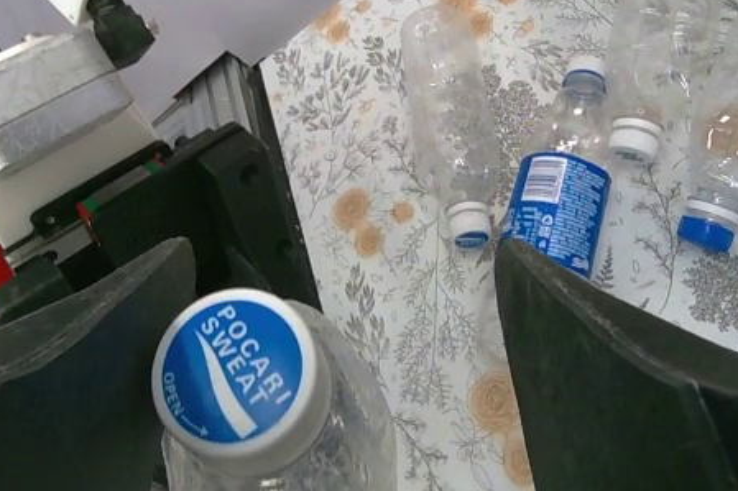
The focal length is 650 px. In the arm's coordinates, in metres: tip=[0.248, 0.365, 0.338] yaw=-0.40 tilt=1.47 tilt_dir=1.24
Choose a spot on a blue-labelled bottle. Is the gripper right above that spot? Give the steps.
Blue-labelled bottle: pixel (559, 196)
Spot straight below the gripper: (652, 451)
Offset right in the picture ≈ -0.012 m
Offset up in the picture ≈ 0.148 m
Picture right, in the arm's axes = (cos(yaw), sin(yaw)) = (cos(-0.40), sin(-0.40)) = (0.921, -0.389)
Picture up, in the arm's axes = (-sin(yaw), cos(yaw)) = (0.389, 0.921)
Move = offset right × picture right + offset up × picture up = -0.012 × (0.921, -0.389) + 0.148 × (0.389, 0.921) = (0.047, 0.141) m
New position = tip + move = (0.248, 0.365) + (0.047, 0.141) = (0.295, 0.506) m
Distance to move = √(0.047² + 0.141²) = 0.149 m
Lined up (within 0.02 m)? 0.149 ≥ 0.02, so no
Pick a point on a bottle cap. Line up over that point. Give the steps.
Bottle cap: pixel (242, 376)
Spot straight below the gripper: (652, 451)
Offset right in the picture ≈ 0.003 m
Offset up in the picture ≈ -0.037 m, ignoring height (the point only appears above the landing spot because of the viewpoint)
Picture right, in the arm's axes = (cos(yaw), sin(yaw)) = (cos(-0.40), sin(-0.40)) = (0.921, -0.389)
Picture up, in the arm's axes = (-sin(yaw), cos(yaw)) = (0.389, 0.921)
Move = offset right × picture right + offset up × picture up = 0.003 × (0.921, -0.389) + (-0.037) × (0.389, 0.921) = (-0.012, -0.035) m
New position = tip + move = (0.248, 0.365) + (-0.012, -0.035) = (0.236, 0.330) m
Distance to move = √((-0.012)² + (-0.035)²) = 0.037 m
Already lined up (within 0.02 m)? 0.037 ≥ 0.02, so no
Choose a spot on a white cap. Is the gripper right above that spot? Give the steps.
White cap: pixel (636, 137)
Spot straight below the gripper: (652, 451)
Offset right in the picture ≈ 0.042 m, ignoring height (the point only appears left of the landing spot because of the viewpoint)
Offset up in the picture ≈ 0.177 m
Picture right, in the arm's axes = (cos(yaw), sin(yaw)) = (cos(-0.40), sin(-0.40)) = (0.921, -0.389)
Picture up, in the arm's axes = (-sin(yaw), cos(yaw)) = (0.389, 0.921)
Move = offset right × picture right + offset up × picture up = 0.042 × (0.921, -0.389) + 0.177 × (0.389, 0.921) = (0.108, 0.147) m
New position = tip + move = (0.248, 0.365) + (0.108, 0.147) = (0.356, 0.512) m
Distance to move = √(0.108² + 0.147²) = 0.182 m
Lined up (within 0.02 m)? 0.182 ≥ 0.02, so no
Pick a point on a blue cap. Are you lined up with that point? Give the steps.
Blue cap: pixel (709, 235)
Spot straight below the gripper: (652, 451)
Offset right in the picture ≈ 0.064 m
Offset up in the picture ≈ 0.107 m
Picture right, in the arm's axes = (cos(yaw), sin(yaw)) = (cos(-0.40), sin(-0.40)) = (0.921, -0.389)
Picture up, in the arm's axes = (-sin(yaw), cos(yaw)) = (0.389, 0.921)
Move = offset right × picture right + offset up × picture up = 0.064 × (0.921, -0.389) + 0.107 × (0.389, 0.921) = (0.101, 0.074) m
New position = tip + move = (0.248, 0.365) + (0.101, 0.074) = (0.349, 0.439) m
Distance to move = √(0.101² + 0.074²) = 0.125 m
Lined up (within 0.02 m)? 0.125 ≥ 0.02, so no
